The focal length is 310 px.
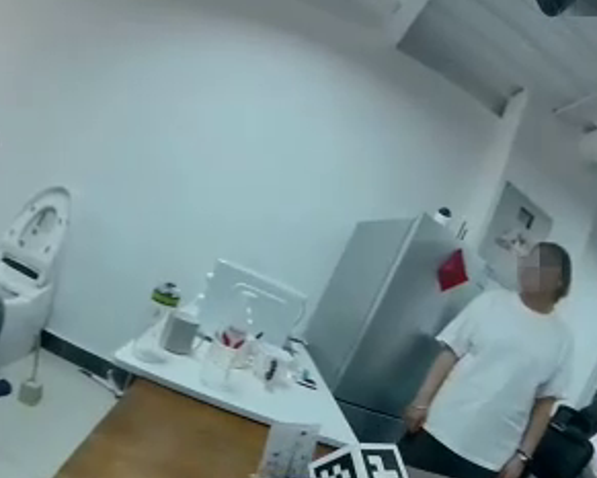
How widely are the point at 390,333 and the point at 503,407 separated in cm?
52.5

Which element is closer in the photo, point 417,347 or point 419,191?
point 417,347

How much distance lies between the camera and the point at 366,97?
1941 millimetres

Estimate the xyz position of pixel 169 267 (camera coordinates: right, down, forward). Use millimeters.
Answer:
(-734, 139, 1692)

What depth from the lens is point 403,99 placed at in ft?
6.469

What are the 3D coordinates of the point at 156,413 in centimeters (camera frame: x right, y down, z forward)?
(-25.7, 30.0, 45.8)

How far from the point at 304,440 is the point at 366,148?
177.7cm

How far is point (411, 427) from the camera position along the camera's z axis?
1029mm

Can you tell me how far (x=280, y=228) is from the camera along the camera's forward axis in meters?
1.784

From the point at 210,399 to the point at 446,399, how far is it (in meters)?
0.923

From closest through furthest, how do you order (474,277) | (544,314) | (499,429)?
(499,429), (544,314), (474,277)

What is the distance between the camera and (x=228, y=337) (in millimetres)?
612

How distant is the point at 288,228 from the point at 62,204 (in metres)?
1.341

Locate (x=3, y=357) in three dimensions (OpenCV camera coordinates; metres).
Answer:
(-1.600, 0.522, 1.179)

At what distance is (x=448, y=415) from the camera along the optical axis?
0.972 m

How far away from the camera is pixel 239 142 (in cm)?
182.0

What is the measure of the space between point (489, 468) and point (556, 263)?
845mm

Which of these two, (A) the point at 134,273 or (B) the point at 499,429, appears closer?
(B) the point at 499,429

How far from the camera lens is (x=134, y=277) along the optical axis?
5.449 ft

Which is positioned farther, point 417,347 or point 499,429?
point 417,347

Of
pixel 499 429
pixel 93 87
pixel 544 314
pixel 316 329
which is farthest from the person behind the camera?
pixel 93 87

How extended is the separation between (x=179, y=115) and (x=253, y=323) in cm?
143.5

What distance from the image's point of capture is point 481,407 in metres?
0.927
